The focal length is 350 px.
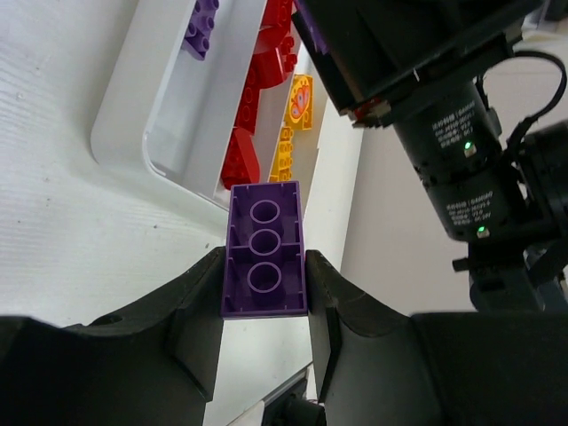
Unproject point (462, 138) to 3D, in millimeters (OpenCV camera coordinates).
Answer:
(113, -51, 220)

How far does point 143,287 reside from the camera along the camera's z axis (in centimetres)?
25.4

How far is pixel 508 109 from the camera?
2.594ft

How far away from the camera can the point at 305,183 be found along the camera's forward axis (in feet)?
1.415

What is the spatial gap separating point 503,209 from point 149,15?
258mm

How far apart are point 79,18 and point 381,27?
16.2cm

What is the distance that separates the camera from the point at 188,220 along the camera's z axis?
0.291 metres

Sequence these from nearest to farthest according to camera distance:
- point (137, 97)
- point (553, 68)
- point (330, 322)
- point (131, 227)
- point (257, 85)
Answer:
1. point (330, 322)
2. point (137, 97)
3. point (131, 227)
4. point (257, 85)
5. point (553, 68)

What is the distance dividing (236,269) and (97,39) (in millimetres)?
159

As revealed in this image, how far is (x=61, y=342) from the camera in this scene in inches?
1.60

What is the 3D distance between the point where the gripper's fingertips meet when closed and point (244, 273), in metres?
0.015

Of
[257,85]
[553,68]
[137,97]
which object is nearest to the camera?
[137,97]

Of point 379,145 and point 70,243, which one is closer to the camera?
point 70,243

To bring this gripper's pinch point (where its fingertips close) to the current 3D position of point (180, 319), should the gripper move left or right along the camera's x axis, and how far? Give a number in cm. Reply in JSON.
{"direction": "left", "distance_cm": 1.8}

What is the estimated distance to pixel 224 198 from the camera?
327 mm

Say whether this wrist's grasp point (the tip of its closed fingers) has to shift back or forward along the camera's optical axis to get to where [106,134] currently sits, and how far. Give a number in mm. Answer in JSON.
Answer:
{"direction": "forward", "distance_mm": 42}

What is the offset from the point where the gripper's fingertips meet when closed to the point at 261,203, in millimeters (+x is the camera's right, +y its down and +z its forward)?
(-5, -22, 3)

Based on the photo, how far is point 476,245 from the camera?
0.819ft

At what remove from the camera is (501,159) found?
0.744 feet

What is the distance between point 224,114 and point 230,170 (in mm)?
50

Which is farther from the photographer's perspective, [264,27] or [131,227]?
[264,27]

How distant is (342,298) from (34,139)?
0.174 m

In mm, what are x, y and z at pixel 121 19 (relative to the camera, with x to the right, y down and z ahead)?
(-99, -119, 207)

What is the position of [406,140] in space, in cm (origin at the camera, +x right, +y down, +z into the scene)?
(8.2, -5.3, 23.6)

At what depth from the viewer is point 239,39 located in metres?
0.287

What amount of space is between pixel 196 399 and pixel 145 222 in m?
0.180
